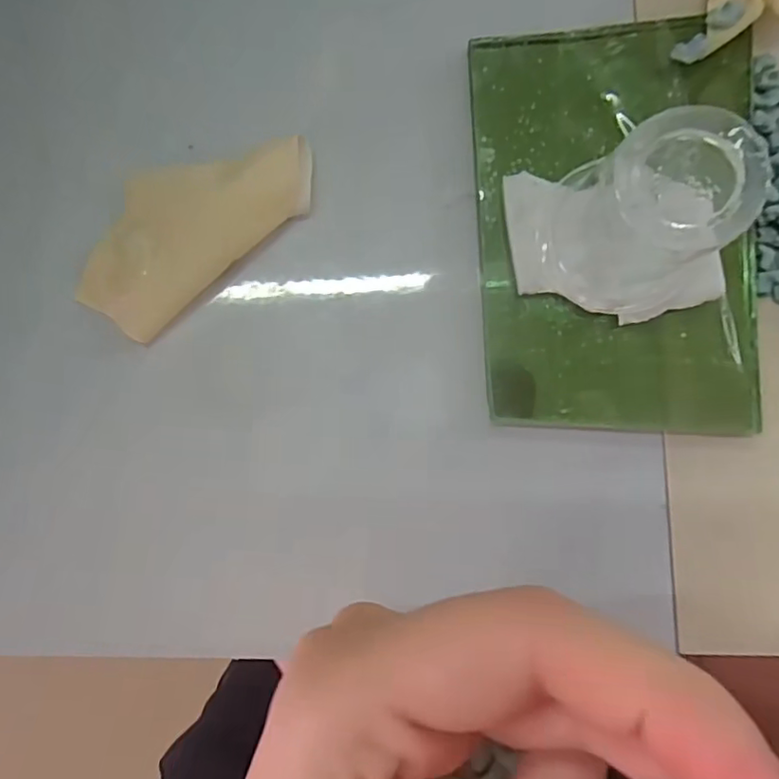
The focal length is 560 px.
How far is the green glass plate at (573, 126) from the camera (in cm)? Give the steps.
Opposite edges: (615, 23), (613, 429)
Actual size ≈ 10.1 cm
Size in pixels = √((615 − 613)² + (429 − 23)²) = 406 px
Depth = focal length × actual size ÷ size in pixels = 560 × 10.1 ÷ 406 = 13.9 cm
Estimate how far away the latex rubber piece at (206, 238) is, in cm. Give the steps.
Opposite edges: (89, 308), (298, 136)
Actual size ≈ 7.4 cm
Size in pixels = √((298 − 89)² + (308 − 136)²) = 271 px
Depth = focal length × actual size ÷ size in pixels = 560 × 7.4 ÷ 271 = 15.3 cm
